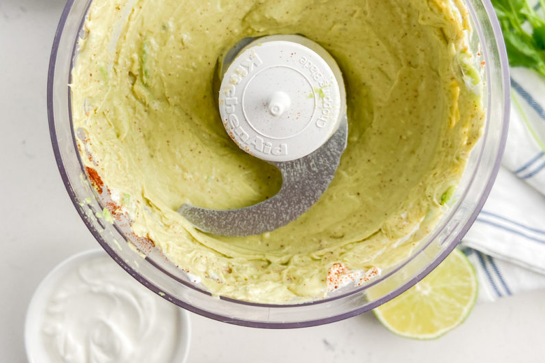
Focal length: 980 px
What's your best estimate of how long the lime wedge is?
5.0 cm

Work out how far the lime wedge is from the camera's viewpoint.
47.7 cm

